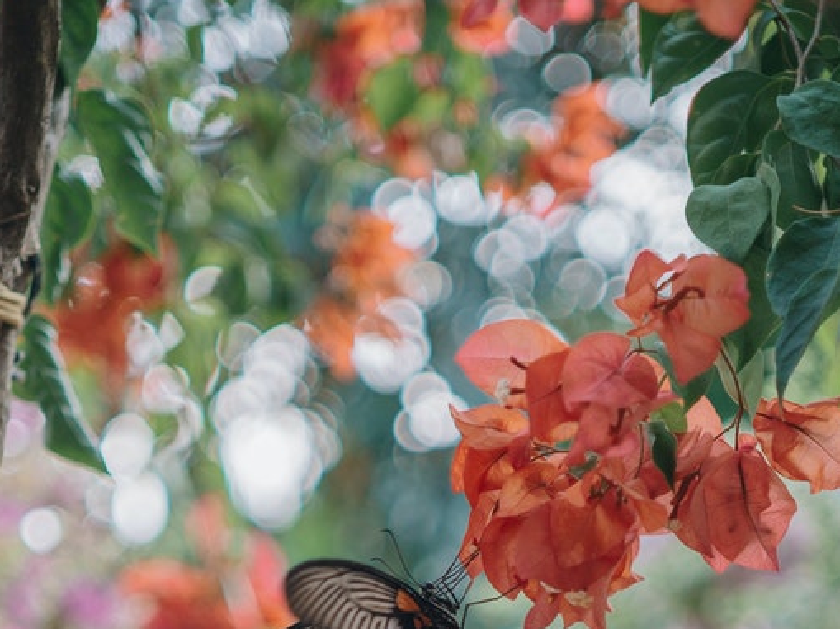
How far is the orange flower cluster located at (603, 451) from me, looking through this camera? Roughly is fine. 0.41 meters
